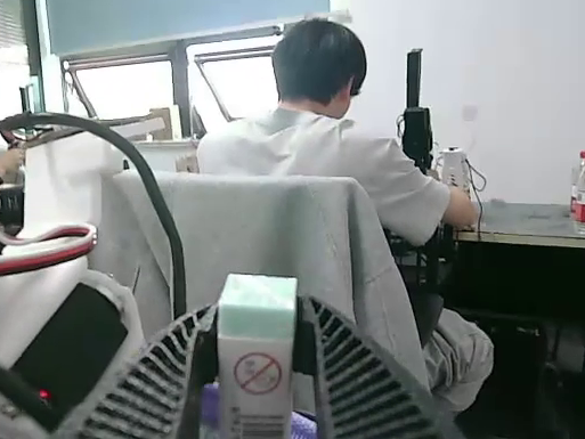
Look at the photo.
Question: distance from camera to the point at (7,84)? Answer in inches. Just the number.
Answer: 115.0

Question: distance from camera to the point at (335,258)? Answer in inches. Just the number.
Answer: 28.2

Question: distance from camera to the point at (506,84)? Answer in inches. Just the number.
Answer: 66.8

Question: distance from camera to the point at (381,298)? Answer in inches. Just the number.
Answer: 29.5

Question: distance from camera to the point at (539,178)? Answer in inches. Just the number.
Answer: 65.6

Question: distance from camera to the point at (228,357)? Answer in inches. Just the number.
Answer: 4.8

